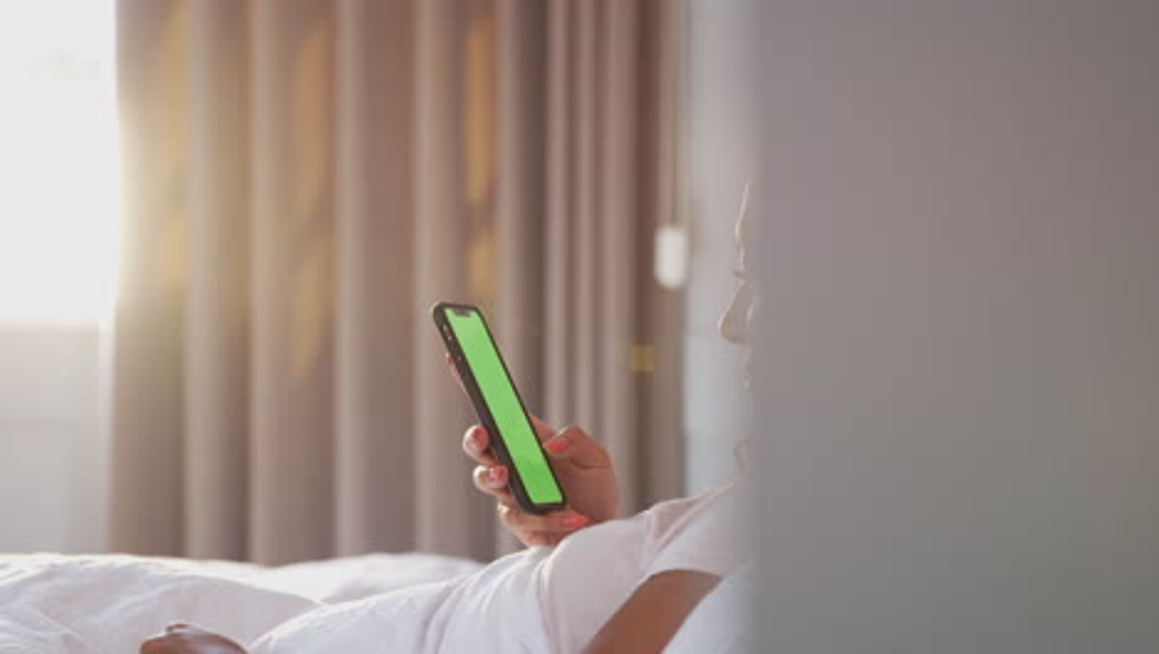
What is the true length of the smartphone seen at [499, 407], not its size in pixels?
It comes to about 0.14 m.
